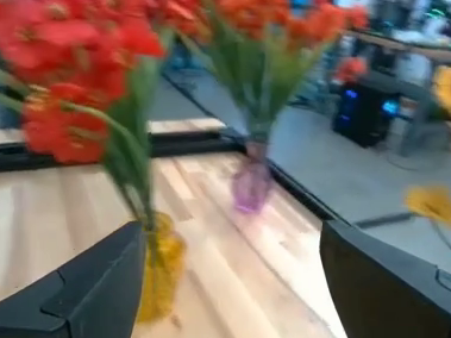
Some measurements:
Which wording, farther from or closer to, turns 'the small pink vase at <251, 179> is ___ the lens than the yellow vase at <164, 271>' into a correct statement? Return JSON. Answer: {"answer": "farther from"}
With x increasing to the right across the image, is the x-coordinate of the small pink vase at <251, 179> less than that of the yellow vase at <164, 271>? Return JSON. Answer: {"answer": "no"}
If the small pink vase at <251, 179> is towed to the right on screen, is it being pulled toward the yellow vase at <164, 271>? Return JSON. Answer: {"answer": "no"}
